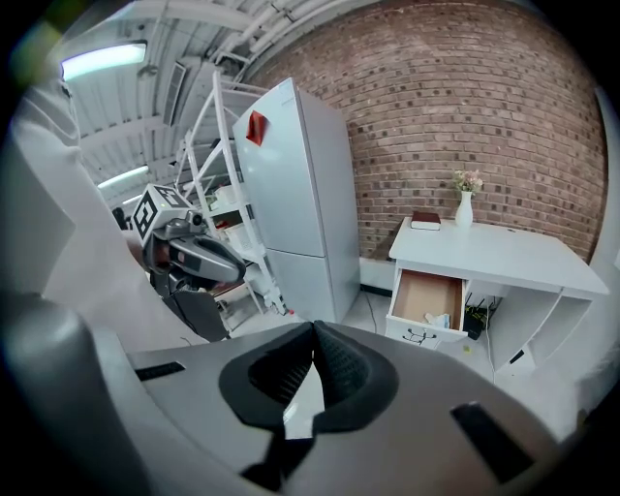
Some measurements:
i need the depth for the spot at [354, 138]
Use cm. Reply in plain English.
Along the camera's viewing axis, the spot at [354, 138] is 97.3 cm out.
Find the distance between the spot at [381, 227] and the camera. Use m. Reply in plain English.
The spot at [381, 227] appears at a camera distance of 1.171 m.
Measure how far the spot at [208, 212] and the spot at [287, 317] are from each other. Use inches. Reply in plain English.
From the spot at [208, 212] to the spot at [287, 317] it is 60.5 in.
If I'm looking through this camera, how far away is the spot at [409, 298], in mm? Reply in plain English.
The spot at [409, 298] appears at a camera distance of 649 mm.
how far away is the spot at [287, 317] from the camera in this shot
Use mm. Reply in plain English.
Measured from the camera, the spot at [287, 317] is 1326 mm away.
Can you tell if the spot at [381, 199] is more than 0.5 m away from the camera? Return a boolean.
true
